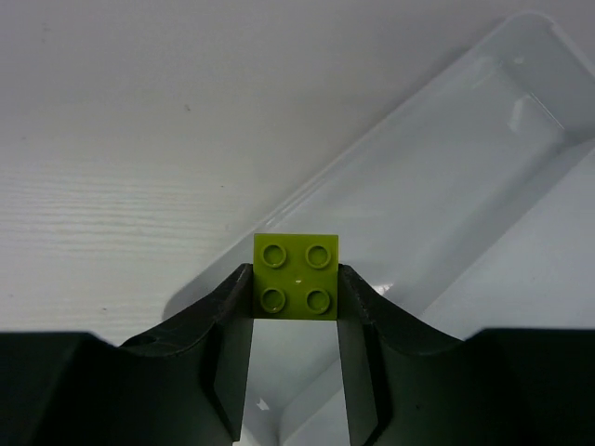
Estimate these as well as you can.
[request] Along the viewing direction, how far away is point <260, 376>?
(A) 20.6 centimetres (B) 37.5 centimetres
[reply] A
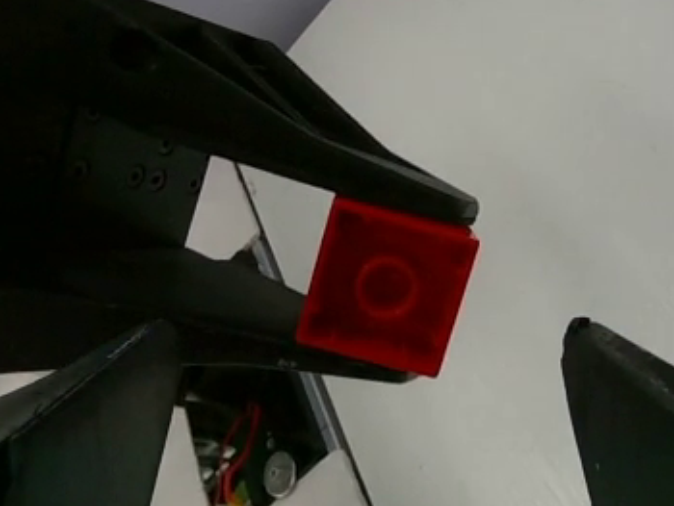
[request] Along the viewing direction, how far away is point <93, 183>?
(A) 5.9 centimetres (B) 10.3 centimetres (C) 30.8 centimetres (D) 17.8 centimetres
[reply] D
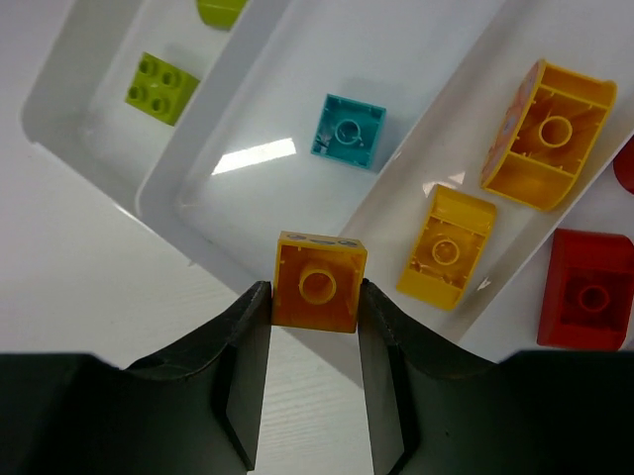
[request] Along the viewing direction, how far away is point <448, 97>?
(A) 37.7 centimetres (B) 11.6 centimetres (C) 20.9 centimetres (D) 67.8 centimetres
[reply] C
